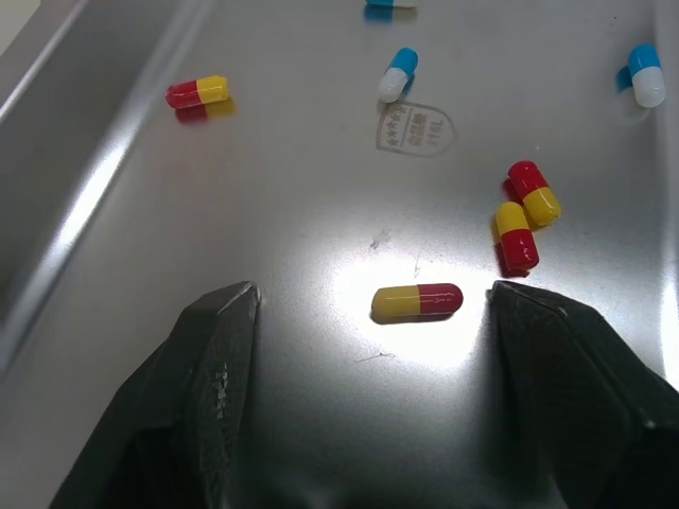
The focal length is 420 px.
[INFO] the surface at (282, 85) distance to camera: 139 millimeters
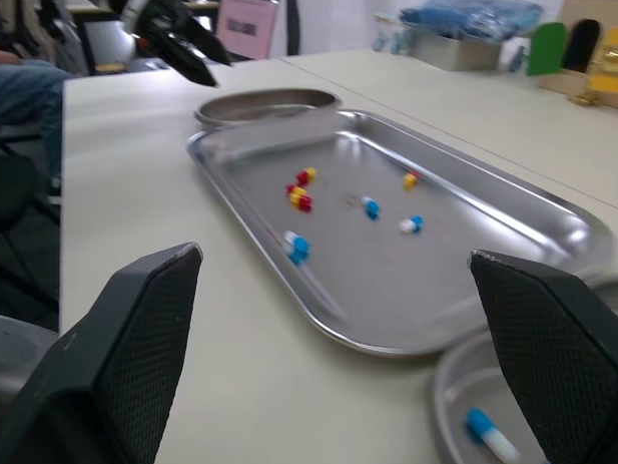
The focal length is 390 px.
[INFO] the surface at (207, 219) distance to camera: 298 millimeters
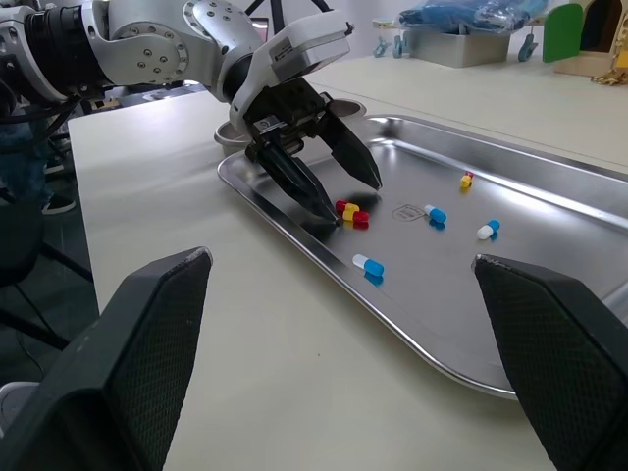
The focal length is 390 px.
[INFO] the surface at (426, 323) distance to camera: 191 millimeters
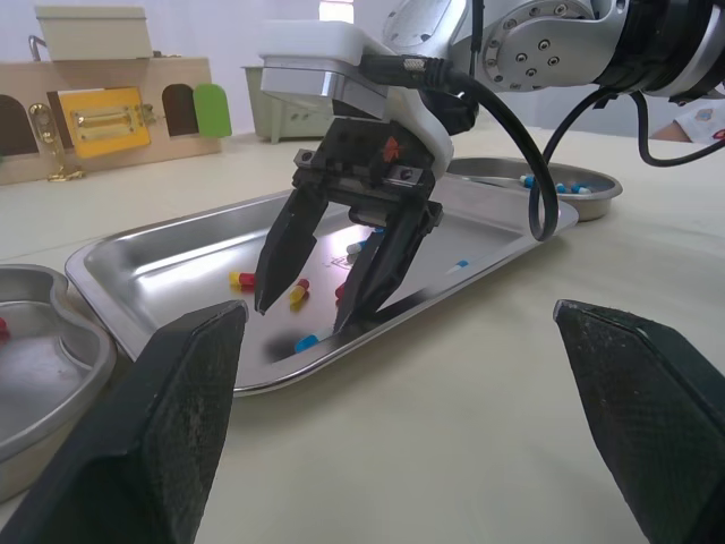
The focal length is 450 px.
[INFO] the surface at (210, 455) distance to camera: 78 millimeters
